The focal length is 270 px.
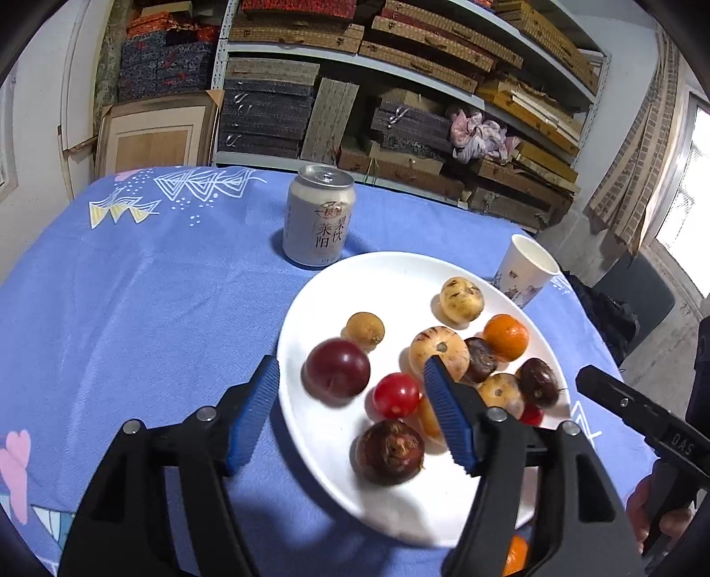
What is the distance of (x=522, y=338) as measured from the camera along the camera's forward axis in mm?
206

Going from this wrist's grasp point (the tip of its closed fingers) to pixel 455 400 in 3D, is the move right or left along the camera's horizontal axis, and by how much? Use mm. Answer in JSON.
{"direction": "right", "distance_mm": 36}

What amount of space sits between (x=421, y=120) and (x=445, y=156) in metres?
0.203

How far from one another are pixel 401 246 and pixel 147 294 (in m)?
0.287

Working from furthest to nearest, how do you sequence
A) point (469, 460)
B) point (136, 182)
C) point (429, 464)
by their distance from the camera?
point (136, 182), point (429, 464), point (469, 460)

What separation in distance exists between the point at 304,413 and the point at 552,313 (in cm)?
38.6

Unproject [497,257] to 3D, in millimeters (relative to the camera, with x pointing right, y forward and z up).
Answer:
(241, 399, 57)

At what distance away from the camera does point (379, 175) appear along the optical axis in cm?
113.9

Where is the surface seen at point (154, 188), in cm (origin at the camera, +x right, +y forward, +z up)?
(-29.1, 30.7, 15.4)

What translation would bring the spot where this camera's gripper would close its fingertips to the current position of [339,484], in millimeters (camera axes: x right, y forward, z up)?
(-5, -22, -59)

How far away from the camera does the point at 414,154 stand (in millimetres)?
1096

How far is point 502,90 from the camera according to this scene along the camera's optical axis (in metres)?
0.841

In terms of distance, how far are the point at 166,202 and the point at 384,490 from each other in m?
0.398

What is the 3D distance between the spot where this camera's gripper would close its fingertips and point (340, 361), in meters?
0.022

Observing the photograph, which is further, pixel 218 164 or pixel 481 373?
pixel 218 164

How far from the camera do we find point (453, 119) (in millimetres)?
1006

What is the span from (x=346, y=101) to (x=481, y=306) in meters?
1.094

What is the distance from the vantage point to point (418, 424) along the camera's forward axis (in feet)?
0.522

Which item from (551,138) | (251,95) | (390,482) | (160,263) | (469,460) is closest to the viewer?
(469,460)

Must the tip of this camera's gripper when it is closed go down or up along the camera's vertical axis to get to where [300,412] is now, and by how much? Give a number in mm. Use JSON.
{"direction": "down", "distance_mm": 30}

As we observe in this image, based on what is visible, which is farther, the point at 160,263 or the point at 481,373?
the point at 160,263

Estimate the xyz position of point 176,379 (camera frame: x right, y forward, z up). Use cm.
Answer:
(-12.0, 15.4, -6.0)

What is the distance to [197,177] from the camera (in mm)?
345

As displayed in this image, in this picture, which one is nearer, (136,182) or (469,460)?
(469,460)

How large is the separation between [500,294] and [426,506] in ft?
0.727

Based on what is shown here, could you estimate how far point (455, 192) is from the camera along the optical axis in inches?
47.96

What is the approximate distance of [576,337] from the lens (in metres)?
0.303
